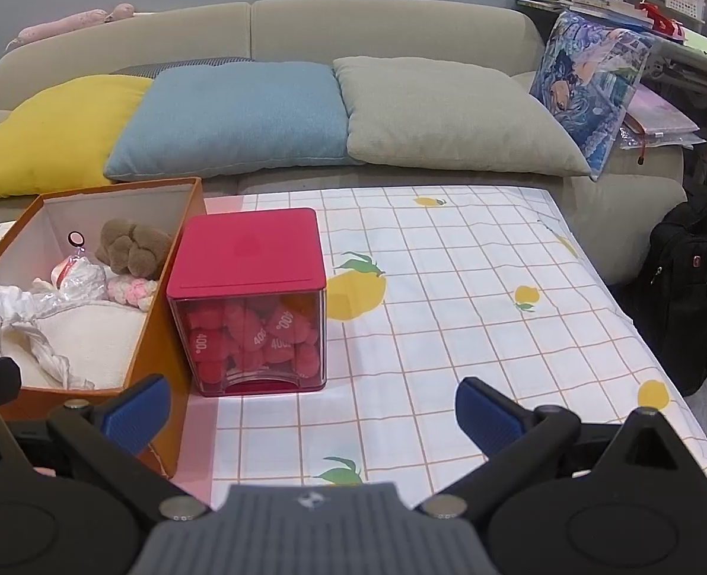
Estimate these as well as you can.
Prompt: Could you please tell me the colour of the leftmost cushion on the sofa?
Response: The leftmost cushion on the sofa is yellow.

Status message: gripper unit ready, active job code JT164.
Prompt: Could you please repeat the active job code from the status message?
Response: The active job code is JT164.

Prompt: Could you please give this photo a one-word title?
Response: Tabletop

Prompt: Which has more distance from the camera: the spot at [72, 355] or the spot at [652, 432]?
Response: The spot at [72, 355]

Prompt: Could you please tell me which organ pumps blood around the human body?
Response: The heart pumps blood around the human body.

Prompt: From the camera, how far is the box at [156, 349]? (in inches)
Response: 11.5 inches

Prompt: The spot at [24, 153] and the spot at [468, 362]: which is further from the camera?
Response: The spot at [24, 153]

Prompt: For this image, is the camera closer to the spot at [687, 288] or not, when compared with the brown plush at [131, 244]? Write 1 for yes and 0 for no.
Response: 0

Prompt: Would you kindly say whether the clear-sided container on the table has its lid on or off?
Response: The clear-sided container has its lid on.

